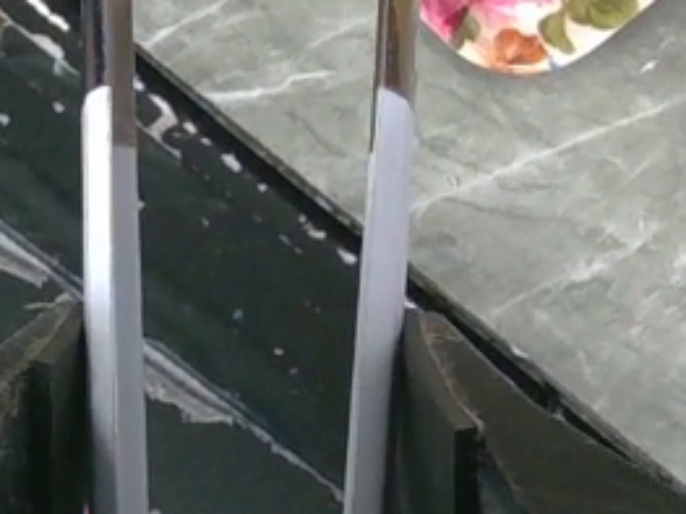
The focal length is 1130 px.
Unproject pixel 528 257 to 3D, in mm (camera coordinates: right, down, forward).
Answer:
(48, 0, 301)

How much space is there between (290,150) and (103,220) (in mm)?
160

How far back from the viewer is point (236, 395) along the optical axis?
33.0cm

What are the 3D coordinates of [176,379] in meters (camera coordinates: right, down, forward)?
(-0.049, 0.035, 0.327)

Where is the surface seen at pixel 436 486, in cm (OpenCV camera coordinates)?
(0.8, 2.0, 10.3)

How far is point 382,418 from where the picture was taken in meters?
0.144

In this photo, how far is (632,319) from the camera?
1.008 ft

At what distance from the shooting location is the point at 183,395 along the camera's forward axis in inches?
12.97

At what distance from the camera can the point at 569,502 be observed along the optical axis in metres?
0.082

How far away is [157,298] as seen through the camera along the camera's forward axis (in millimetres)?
317

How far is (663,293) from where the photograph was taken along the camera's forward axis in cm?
30.2

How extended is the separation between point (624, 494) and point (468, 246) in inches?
8.59

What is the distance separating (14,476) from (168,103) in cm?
19.8

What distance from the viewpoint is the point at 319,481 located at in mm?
341

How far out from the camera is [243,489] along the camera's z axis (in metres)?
0.344
